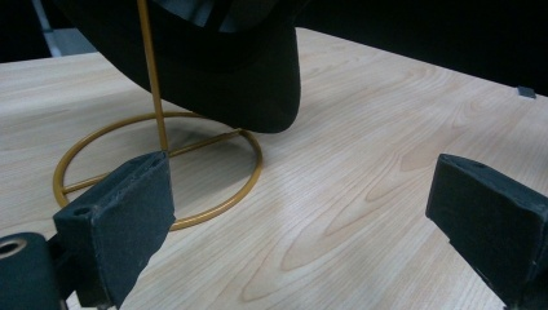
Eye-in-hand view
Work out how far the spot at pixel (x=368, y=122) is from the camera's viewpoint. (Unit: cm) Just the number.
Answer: 31.7
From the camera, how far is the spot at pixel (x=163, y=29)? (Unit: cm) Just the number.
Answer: 18.2
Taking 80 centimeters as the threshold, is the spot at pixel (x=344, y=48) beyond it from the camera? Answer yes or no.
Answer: no
